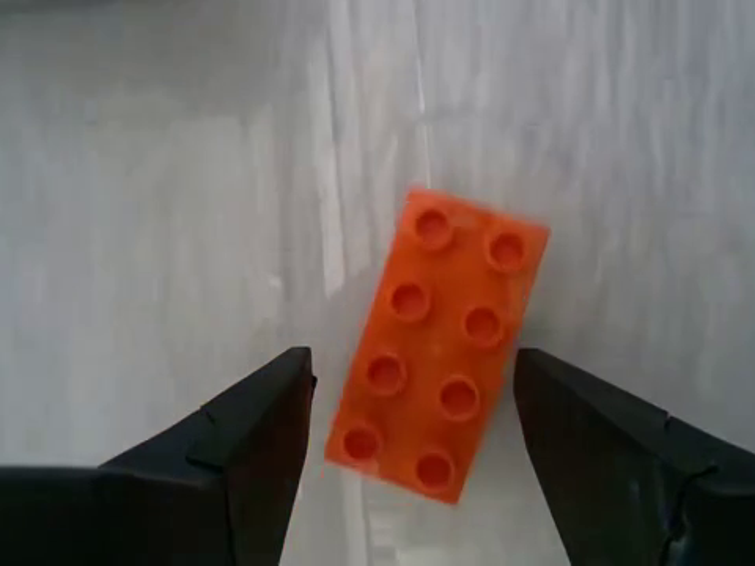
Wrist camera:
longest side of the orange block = 0.058 m
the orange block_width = 0.028 m
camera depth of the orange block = 0.103 m
